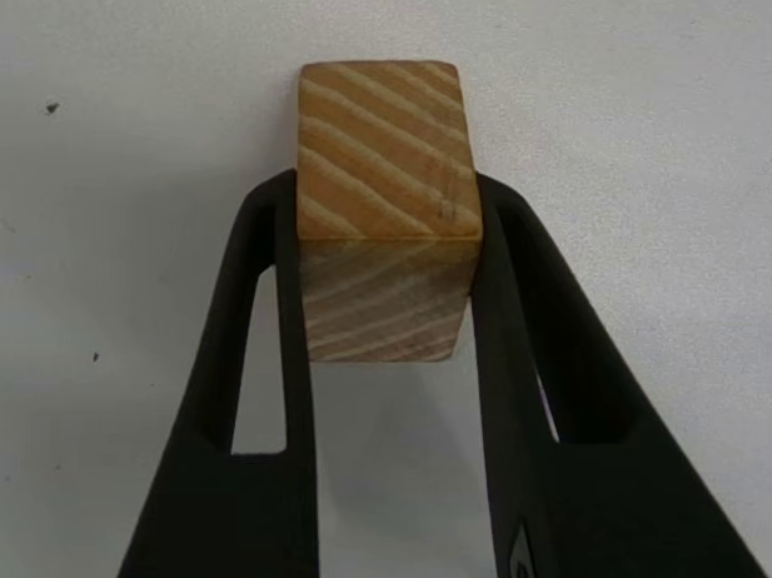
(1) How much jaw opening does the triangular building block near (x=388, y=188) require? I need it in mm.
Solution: Around 25 millimeters across.
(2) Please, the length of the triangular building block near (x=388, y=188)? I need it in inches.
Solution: I'd say 1.9 inches.
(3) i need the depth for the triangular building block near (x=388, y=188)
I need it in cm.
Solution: About 11.0 centimeters.
